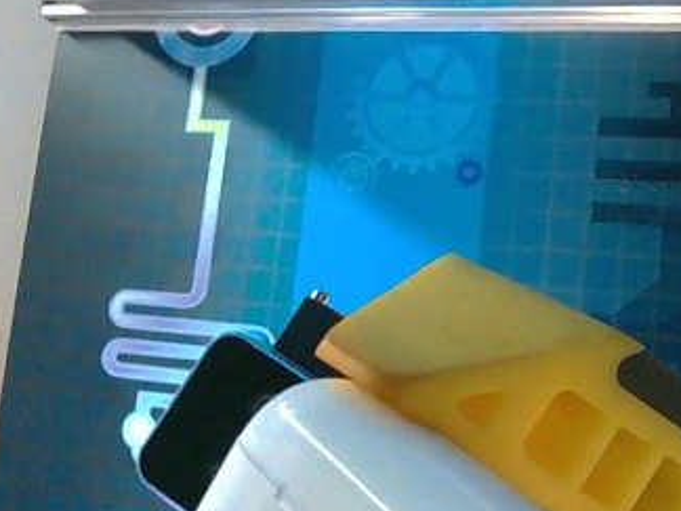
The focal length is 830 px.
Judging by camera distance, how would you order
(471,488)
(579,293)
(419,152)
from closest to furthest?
(471,488) → (579,293) → (419,152)

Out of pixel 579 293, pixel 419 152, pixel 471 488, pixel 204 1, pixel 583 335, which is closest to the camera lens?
pixel 471 488

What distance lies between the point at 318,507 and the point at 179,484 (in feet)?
0.366

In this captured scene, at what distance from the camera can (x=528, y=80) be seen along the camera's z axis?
832 millimetres

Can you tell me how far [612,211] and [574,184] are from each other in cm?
4.6

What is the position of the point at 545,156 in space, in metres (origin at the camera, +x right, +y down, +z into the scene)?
(0.204, -0.098, 0.810)

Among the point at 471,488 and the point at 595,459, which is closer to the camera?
the point at 471,488

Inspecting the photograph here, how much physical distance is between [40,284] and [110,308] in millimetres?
96

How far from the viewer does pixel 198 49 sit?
37.93 inches

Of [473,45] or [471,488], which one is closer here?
[471,488]

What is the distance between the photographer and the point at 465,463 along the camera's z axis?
0.301 ft

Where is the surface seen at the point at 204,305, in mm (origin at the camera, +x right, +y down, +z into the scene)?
(-143, 55, 899)

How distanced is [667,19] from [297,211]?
41.7 cm

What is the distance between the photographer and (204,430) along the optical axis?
0.637 feet

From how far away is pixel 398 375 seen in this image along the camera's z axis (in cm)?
10.0

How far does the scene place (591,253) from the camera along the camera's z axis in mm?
776

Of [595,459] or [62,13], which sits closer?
[595,459]

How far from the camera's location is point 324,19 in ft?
2.958

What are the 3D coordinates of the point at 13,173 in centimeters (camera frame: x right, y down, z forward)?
(-84.8, -21.1, 225.0)

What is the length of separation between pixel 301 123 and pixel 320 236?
0.422 ft

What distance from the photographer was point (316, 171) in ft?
2.911

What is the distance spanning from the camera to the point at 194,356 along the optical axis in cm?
89.2

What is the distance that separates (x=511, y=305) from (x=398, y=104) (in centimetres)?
77.9
